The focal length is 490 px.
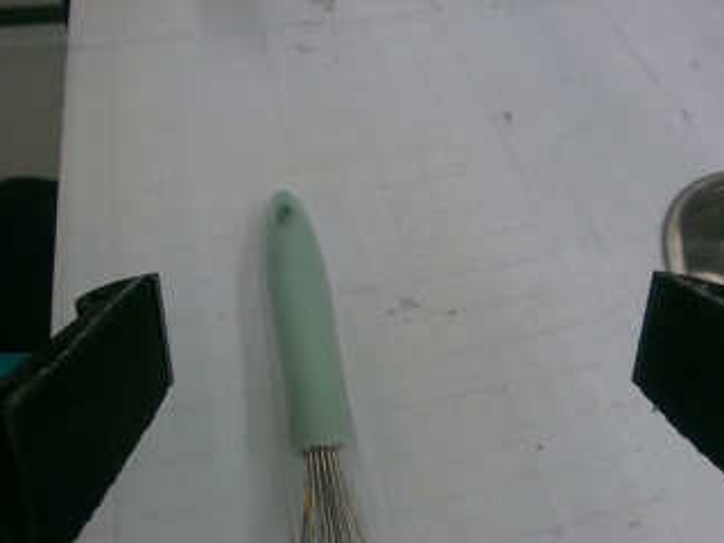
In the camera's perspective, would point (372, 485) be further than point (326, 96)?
No

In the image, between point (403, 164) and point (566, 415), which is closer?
point (566, 415)

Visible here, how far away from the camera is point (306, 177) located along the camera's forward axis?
26.8cm

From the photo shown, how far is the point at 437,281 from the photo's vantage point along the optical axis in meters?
0.245

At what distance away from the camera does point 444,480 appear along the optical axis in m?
0.202

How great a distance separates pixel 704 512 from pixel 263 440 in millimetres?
184

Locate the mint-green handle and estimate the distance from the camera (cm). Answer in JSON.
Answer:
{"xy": [306, 329], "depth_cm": 20.1}

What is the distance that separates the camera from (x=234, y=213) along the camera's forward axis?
0.830 feet

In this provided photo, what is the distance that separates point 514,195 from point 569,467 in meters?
0.141

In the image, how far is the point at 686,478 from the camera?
212 millimetres

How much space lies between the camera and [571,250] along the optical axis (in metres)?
0.262

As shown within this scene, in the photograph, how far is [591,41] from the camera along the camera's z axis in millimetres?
349

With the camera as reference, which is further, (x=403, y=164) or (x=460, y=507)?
(x=403, y=164)

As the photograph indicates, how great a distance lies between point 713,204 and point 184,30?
1.111ft

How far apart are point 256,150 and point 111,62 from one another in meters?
0.115

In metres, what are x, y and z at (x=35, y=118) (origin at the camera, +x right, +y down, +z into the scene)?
(-0.676, -0.316, 0.990)

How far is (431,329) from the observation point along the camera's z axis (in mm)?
233

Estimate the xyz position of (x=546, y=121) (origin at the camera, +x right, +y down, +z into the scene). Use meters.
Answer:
(0.114, -0.093, 0.306)
